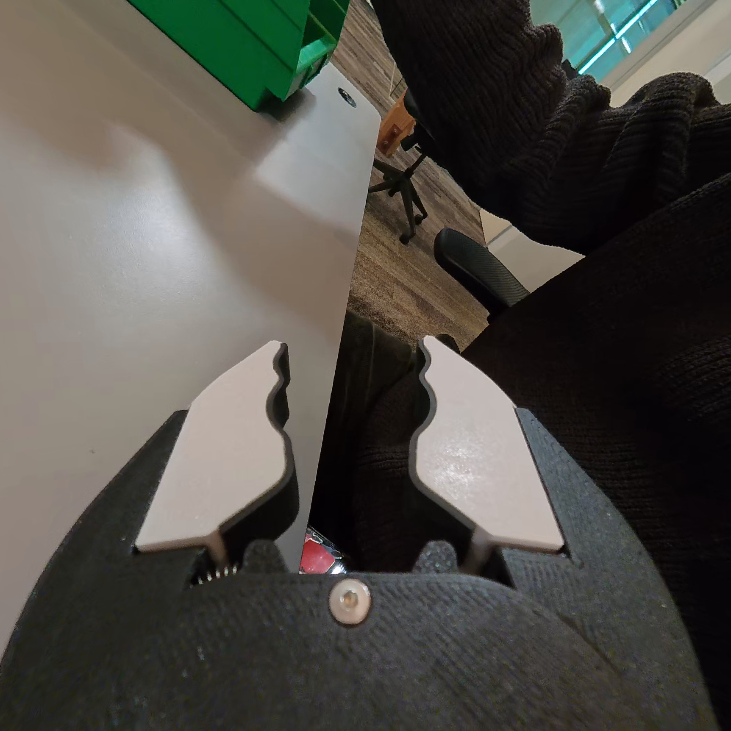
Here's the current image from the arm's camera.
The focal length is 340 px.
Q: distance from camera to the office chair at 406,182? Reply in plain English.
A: In this image, the depth of the office chair at 406,182 is roughly 2.106 m.
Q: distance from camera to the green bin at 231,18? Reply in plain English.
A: In this image, the depth of the green bin at 231,18 is roughly 0.267 m.
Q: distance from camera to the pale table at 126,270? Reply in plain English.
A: In this image, the depth of the pale table at 126,270 is roughly 0.166 m.
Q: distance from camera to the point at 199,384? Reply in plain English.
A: In this image, the depth of the point at 199,384 is roughly 0.164 m.
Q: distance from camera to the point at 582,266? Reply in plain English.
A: In this image, the depth of the point at 582,266 is roughly 0.273 m.
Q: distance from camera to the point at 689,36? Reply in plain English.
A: In this image, the depth of the point at 689,36 is roughly 2.584 m.
